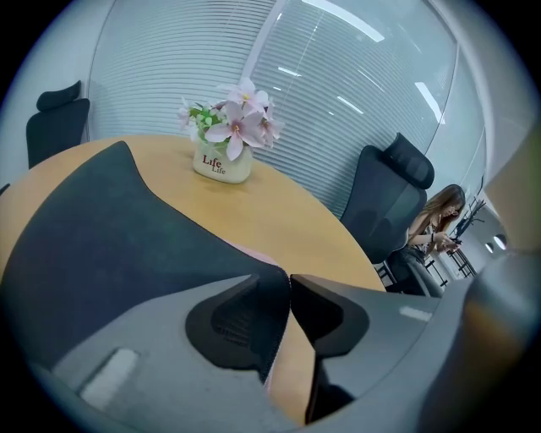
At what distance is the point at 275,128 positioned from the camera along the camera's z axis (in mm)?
173

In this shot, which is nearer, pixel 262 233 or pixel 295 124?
pixel 262 233

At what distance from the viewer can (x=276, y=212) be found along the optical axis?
0.222m

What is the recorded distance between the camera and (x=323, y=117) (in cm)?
44.8

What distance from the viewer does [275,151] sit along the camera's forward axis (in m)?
0.538

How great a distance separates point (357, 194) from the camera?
1.792ft

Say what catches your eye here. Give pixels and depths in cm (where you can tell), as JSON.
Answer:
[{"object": "flower pot", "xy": [223, 157], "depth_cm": 21.1}, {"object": "mat", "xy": [109, 227]}, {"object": "person", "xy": [434, 224]}]

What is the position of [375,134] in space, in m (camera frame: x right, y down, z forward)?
(0.514, -0.395, 0.466)

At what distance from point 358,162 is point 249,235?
0.615 metres

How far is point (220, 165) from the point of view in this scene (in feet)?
0.722

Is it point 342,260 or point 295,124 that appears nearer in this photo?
point 342,260

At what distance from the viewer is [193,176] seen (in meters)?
0.220

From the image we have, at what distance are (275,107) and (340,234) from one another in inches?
20.47

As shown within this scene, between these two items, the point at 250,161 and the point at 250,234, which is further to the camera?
the point at 250,161

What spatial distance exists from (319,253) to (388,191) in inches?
26.01

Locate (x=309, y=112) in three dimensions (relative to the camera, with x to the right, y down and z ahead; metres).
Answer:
(0.157, -0.420, 0.439)

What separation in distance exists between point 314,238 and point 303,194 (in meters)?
0.169

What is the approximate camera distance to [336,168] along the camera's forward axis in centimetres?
58.3
